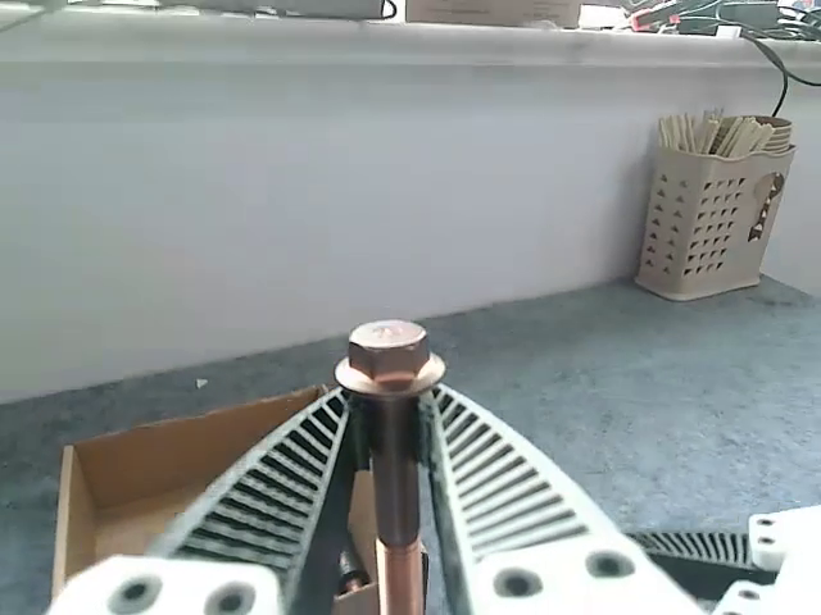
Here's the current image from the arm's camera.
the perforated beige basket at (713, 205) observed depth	59 centimeters
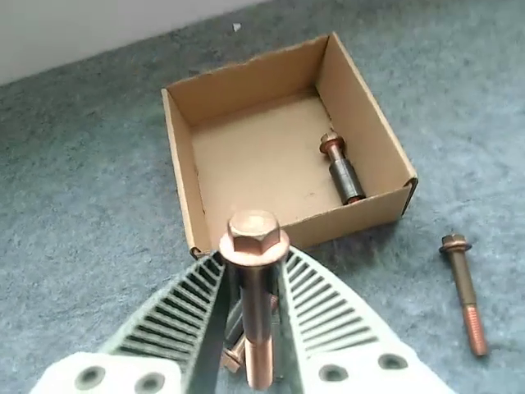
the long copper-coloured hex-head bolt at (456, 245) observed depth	25 centimeters
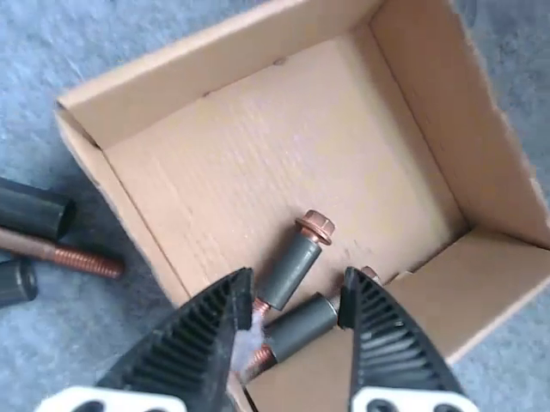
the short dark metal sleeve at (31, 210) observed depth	15 centimeters
